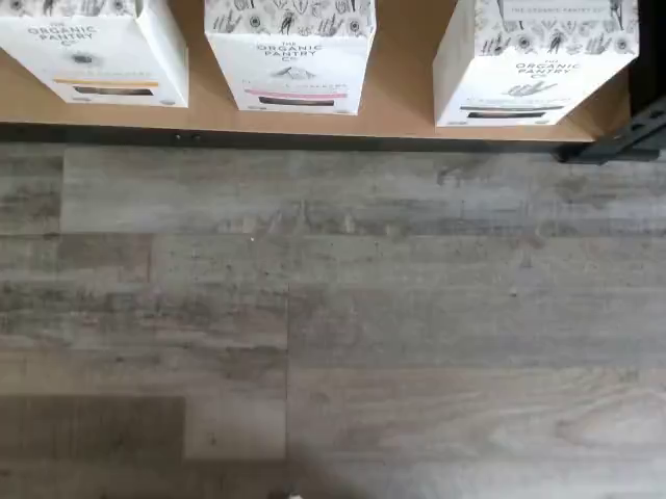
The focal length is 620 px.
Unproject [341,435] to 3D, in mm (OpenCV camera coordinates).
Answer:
(0, 186, 671)

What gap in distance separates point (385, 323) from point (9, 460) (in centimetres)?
42.1

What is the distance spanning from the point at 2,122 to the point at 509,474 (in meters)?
0.632

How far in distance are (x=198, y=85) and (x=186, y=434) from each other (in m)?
0.361

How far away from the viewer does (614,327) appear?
69.4 cm

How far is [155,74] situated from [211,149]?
0.518ft

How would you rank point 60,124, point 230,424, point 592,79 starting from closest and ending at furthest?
point 592,79 → point 60,124 → point 230,424

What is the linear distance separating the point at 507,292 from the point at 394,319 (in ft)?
0.420

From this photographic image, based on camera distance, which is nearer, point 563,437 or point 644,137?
point 644,137

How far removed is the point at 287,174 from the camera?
69.9 cm

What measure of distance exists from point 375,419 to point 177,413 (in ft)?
0.691

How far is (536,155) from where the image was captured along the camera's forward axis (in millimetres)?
710

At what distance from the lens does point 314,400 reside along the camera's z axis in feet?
2.210

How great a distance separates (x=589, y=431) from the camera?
68.2cm

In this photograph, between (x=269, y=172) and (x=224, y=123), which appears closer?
(x=224, y=123)

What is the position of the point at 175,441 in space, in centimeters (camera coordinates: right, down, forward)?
(-17.6, 19.1, 66.7)

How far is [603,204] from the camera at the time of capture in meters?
0.707

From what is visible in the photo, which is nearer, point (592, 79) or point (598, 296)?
point (592, 79)

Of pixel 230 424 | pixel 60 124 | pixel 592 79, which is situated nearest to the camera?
pixel 592 79

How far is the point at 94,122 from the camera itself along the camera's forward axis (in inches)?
24.58

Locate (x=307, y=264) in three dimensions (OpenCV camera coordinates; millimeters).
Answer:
(-38, 4, 688)

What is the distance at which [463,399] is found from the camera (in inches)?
26.75

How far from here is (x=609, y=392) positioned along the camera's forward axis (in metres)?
0.687
